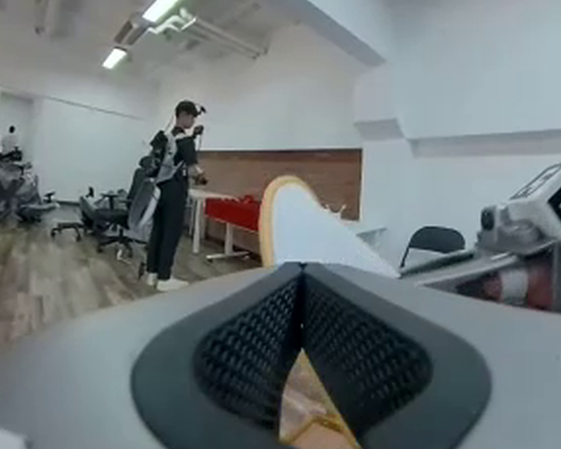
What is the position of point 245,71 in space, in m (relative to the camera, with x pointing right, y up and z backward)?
(-0.521, 2.102, -3.704)

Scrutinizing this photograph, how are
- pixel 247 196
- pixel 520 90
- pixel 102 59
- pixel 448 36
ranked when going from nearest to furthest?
pixel 520 90 → pixel 448 36 → pixel 247 196 → pixel 102 59

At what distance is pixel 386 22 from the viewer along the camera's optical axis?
1952mm

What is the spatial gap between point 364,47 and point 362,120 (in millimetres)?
608

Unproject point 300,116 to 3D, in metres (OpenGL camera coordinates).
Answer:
(0.214, 1.187, -3.101)

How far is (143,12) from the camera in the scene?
8.746ft

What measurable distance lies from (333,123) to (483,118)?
1445mm

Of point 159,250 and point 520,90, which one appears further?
point 159,250

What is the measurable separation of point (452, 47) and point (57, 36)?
614.7cm

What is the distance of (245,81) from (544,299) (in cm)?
413.2

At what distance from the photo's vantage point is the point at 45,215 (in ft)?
13.96

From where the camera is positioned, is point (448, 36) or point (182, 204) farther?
point (182, 204)

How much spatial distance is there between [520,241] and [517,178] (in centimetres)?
221.2

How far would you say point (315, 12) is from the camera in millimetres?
1448

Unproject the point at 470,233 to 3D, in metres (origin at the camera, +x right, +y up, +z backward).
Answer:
(1.417, -0.141, -2.060)

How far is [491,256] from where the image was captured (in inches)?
8.30

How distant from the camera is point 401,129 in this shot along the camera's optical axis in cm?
211.6

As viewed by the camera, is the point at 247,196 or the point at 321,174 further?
the point at 247,196

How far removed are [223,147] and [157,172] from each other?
178.0 centimetres

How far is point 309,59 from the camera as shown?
114.73 inches

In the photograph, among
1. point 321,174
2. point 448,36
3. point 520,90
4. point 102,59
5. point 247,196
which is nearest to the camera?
point 520,90

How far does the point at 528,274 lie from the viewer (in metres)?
0.18

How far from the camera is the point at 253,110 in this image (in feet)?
11.90
